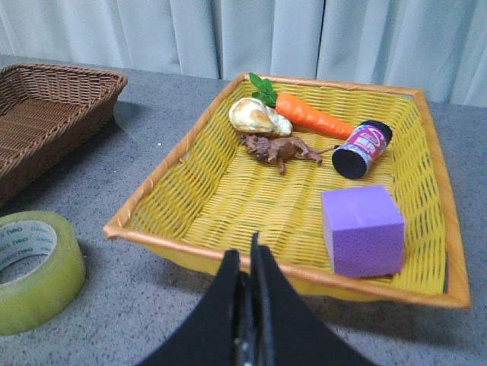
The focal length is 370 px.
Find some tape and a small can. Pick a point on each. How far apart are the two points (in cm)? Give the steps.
Tape: at (38, 295), depth ≈ 32.3 cm
Small can: at (352, 159), depth ≈ 46.6 cm
Gap across the image ≈ 33.4 cm
Depth gap = 46.6 - 32.3 = 14.3 cm
Total distance = sqrt(gap across the image^2 + depth gap^2) = sqrt(33.4^2 + 14.3^2) = 36.3 cm
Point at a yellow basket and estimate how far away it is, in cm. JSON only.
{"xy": [200, 206], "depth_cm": 43.8}
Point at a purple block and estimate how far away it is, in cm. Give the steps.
Pixel: (362, 217)
Edges: (359, 187), (369, 276)
Size in pixels = sqrt((369 - 359)^2 + (276 - 187)^2) = 90 px
Actual size ≈ 8.1 cm
Depth = focal length * actual size / size in pixels = 370 * 8.1 / 90 = 33.3 cm
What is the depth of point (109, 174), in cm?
51.4
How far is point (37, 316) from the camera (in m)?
0.33
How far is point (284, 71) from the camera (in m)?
0.72
